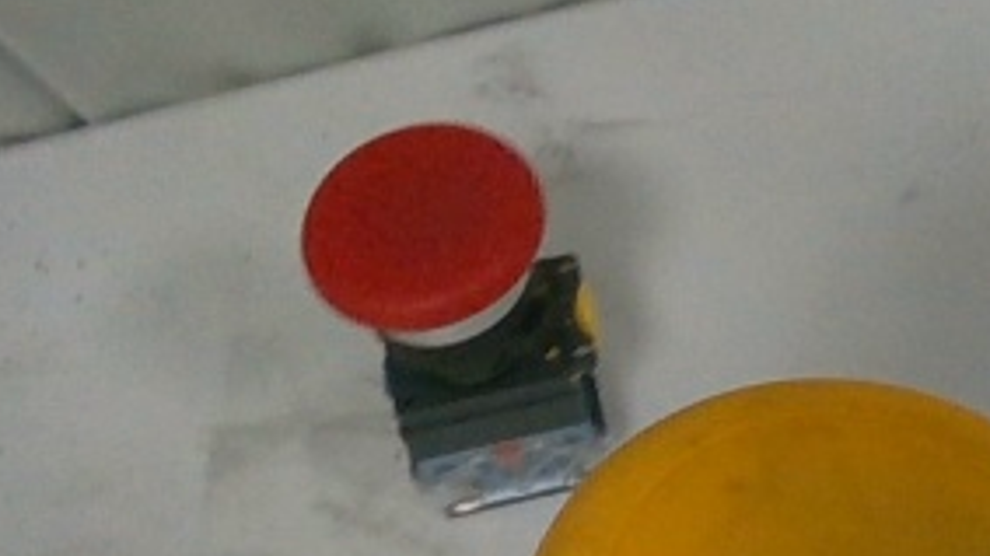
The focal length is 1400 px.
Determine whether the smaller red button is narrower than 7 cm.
yes
